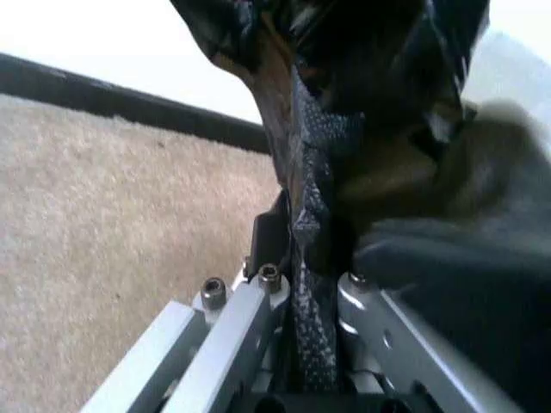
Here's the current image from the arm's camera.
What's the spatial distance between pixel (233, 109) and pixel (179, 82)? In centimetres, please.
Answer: Just about 10.0 centimetres.
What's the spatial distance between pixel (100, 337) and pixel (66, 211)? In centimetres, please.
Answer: Just about 14.7 centimetres.
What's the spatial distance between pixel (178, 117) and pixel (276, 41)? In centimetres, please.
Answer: Just about 44.7 centimetres.
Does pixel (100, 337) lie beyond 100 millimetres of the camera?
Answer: yes
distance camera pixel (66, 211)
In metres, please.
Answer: It's 0.383 metres away.
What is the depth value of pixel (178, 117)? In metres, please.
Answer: 0.500 metres.
